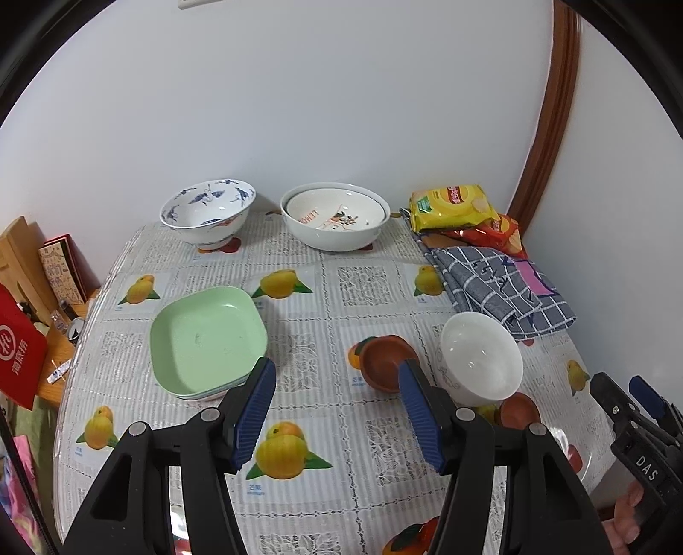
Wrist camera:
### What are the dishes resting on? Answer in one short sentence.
They are on a table covered with a light, fruit-patterned tablecloth.

### How far from the camera would you say the table near (299, 504) is?
196 mm

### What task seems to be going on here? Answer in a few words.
Robot arms handling or sorting dishes

### What is the depth separation between the spot at (167, 422) and the spot at (158, 167), the farther of the two?
181 mm

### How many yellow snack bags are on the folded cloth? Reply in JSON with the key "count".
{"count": 1}

### Which of these is closer to the viewer: the spot at (247, 295) or the spot at (137, 202)?
The spot at (247, 295)

